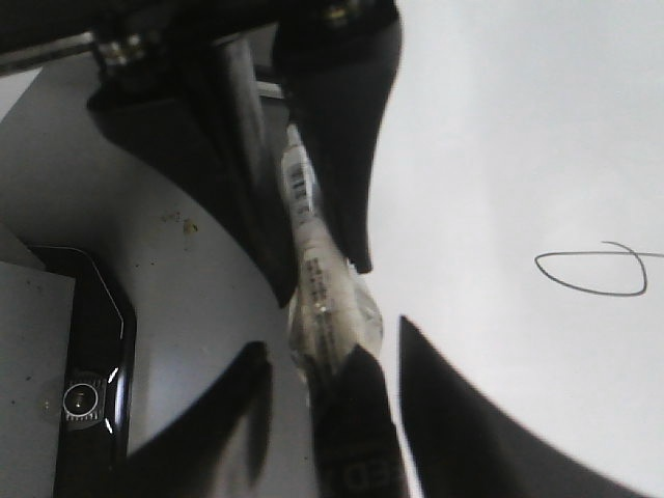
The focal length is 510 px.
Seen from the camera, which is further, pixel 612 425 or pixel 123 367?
pixel 123 367

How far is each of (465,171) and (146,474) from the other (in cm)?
36.0

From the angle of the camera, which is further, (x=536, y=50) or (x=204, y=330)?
(x=204, y=330)

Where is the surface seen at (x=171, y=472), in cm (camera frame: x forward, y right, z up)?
(6.7, -2.0, -3.1)

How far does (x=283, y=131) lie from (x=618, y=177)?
0.792 ft

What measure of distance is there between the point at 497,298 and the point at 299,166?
247mm

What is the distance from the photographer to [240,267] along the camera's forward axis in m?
1.126

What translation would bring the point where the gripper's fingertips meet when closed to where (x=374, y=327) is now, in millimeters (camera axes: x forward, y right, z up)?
(22, 9, 7)

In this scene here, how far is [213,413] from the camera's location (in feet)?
0.268

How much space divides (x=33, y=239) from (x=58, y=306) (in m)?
0.298

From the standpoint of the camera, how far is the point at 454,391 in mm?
85

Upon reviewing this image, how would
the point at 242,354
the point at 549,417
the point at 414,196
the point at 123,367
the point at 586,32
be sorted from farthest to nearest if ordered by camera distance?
1. the point at 123,367
2. the point at 414,196
3. the point at 586,32
4. the point at 549,417
5. the point at 242,354

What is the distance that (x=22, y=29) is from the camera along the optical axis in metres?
0.102

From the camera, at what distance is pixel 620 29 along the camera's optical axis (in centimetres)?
34.0

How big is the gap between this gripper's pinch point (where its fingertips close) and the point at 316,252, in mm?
38

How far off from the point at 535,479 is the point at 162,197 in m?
1.131

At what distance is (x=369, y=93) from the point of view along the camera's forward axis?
10.4cm

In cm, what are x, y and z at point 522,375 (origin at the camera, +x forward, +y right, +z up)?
(33.8, 12.7, -9.1)

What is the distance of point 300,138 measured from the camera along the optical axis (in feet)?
0.375

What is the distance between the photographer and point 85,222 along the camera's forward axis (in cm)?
105.9

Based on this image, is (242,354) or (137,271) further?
(137,271)

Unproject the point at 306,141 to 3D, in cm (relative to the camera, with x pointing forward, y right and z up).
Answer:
(11.4, -0.5, 2.1)

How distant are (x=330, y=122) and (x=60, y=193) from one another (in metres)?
1.103

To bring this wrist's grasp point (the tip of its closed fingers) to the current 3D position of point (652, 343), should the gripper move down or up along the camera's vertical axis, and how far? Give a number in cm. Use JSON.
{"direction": "down", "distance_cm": 3.0}

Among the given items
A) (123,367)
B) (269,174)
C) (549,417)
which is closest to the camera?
(269,174)

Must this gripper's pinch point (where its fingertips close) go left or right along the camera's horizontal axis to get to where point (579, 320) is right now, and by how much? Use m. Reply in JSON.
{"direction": "right", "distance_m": 0.155}

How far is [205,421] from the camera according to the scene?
79 millimetres
